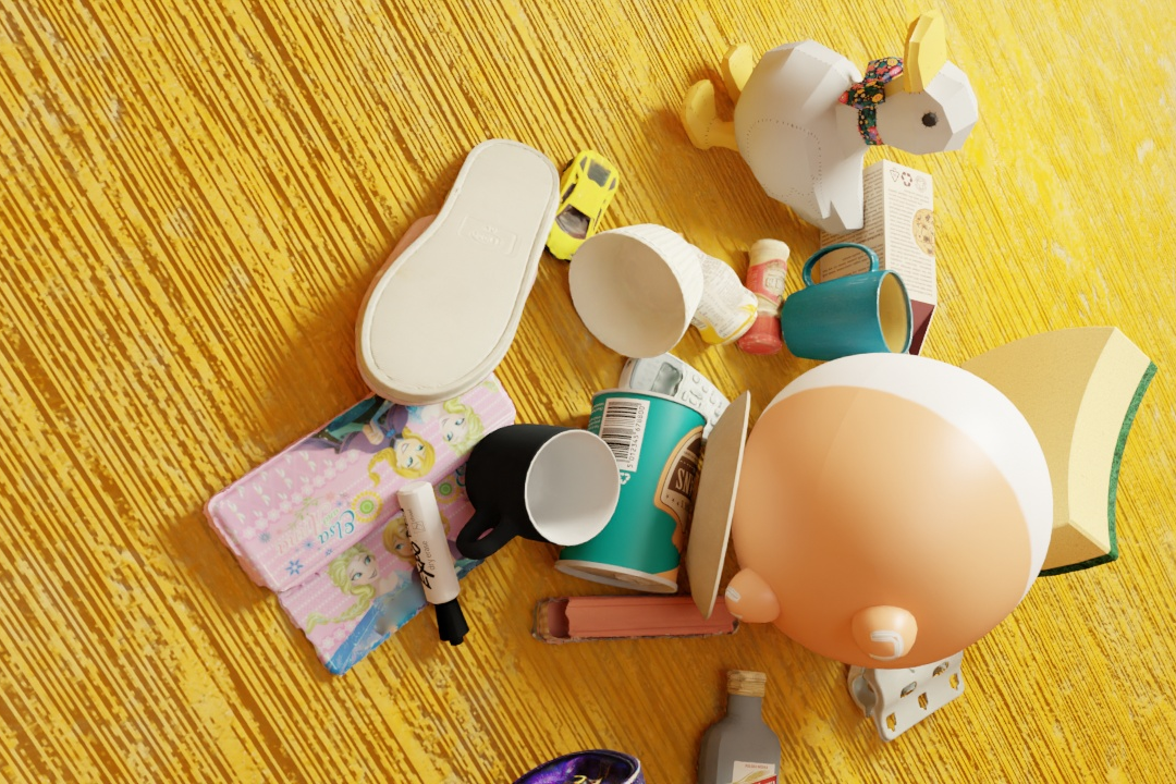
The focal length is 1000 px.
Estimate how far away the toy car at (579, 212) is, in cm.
87.3
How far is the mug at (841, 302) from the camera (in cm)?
93.5
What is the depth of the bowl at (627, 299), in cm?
85.5
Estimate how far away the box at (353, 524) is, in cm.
74.8
